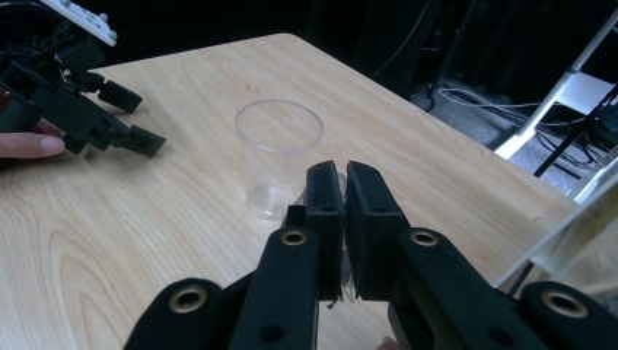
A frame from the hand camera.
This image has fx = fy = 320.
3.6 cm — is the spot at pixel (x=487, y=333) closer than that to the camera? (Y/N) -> N
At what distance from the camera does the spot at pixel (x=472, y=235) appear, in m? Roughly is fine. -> 0.32
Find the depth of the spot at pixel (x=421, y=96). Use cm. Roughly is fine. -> 186
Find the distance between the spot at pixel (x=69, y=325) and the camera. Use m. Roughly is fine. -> 0.21
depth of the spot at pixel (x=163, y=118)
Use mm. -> 380
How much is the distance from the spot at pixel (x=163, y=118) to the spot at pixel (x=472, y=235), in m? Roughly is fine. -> 0.37
